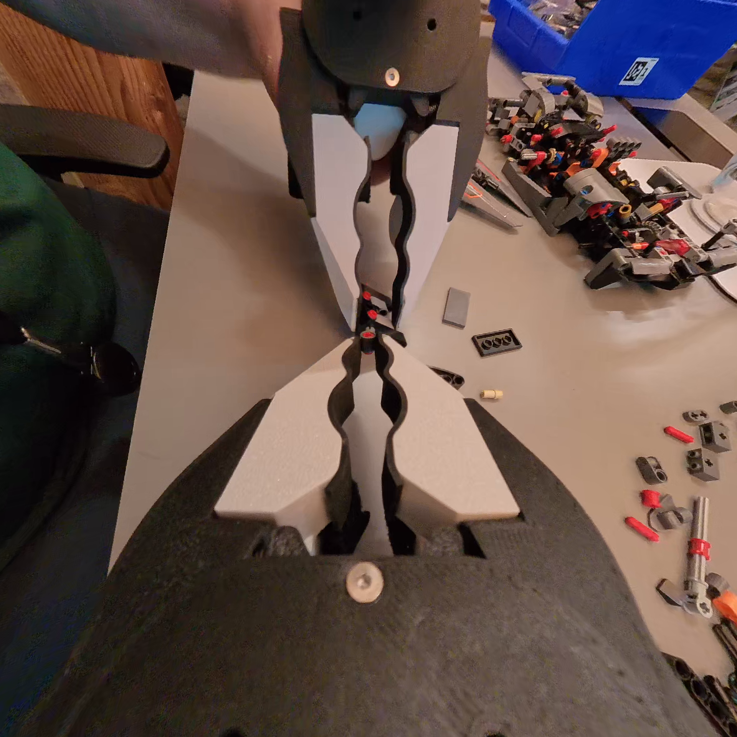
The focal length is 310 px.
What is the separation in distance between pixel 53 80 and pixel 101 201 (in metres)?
0.36

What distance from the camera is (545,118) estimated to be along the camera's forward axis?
11.95 inches

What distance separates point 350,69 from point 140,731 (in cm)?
18.9

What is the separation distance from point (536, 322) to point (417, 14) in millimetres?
183

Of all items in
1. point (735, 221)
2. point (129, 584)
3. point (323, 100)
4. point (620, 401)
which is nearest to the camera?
point (129, 584)

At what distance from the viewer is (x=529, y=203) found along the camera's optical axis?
296 millimetres

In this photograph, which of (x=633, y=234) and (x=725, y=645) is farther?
(x=633, y=234)

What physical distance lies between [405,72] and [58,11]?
246 mm

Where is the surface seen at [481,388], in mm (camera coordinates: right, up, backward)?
(71, -13, -196)

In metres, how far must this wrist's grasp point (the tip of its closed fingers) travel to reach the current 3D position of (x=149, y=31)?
0.25

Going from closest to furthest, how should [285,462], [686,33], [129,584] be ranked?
[129,584] → [285,462] → [686,33]

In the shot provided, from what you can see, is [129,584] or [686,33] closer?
[129,584]

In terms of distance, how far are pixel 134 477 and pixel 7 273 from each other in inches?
4.53

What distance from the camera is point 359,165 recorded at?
14.4cm

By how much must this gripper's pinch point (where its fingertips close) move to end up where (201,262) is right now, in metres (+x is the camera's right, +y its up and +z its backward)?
(-0.115, 0.058, -0.060)

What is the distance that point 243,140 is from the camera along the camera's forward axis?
0.28 meters

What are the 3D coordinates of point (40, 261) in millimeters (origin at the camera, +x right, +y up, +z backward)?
(-174, 57, -164)

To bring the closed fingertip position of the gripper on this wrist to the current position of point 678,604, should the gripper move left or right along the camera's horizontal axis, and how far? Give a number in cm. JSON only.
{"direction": "right", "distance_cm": 14.7}

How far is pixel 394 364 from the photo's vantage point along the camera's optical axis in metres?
0.11

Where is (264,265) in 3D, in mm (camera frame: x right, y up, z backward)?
(-74, 73, -219)

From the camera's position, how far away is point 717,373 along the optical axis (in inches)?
9.06

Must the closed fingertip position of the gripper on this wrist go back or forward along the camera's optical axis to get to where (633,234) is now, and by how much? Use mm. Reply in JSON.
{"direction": "forward", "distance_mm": 106}

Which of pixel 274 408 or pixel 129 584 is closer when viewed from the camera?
pixel 129 584

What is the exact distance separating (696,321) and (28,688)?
1.730ft

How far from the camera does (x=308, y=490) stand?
0.221ft

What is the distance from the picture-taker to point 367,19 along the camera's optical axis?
0.397 ft

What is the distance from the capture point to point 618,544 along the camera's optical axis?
0.16m
